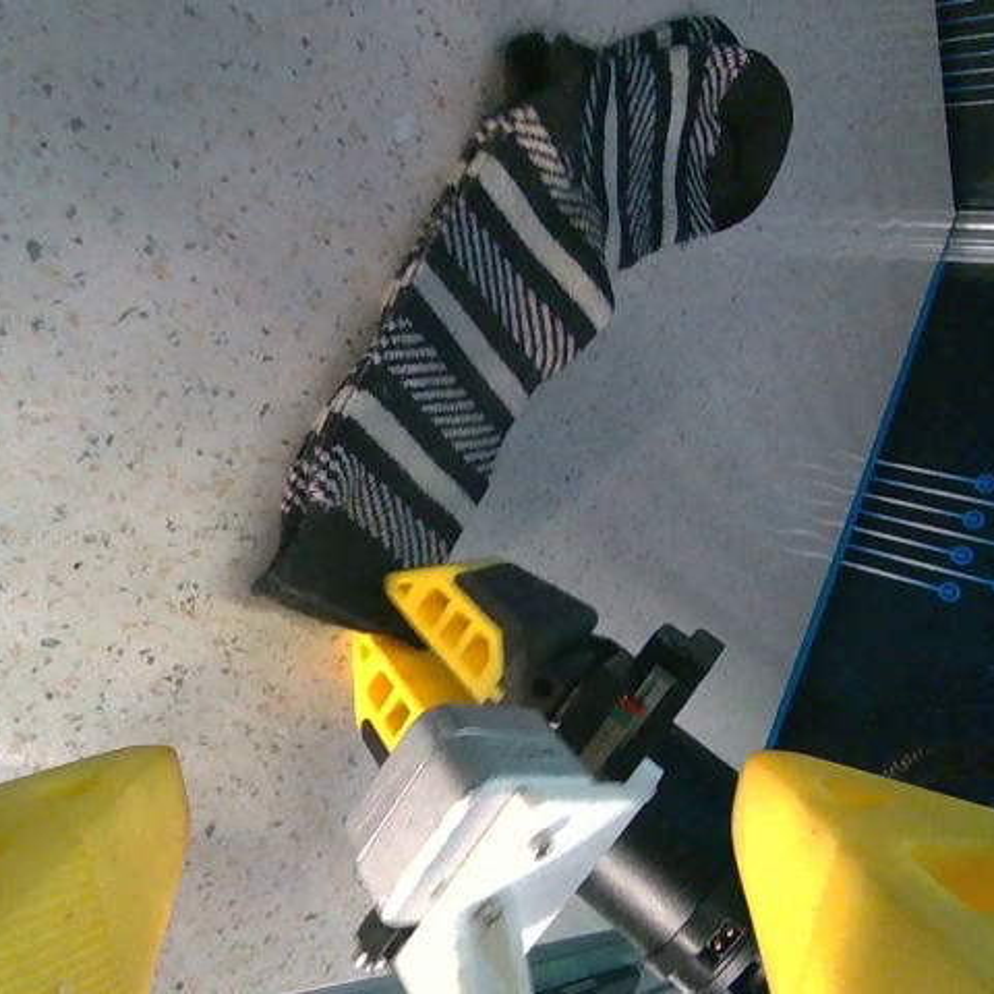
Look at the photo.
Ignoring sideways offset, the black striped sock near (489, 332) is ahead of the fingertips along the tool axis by 204 mm.
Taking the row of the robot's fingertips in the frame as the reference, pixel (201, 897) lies below it.
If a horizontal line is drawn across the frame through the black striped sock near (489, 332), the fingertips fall below it.
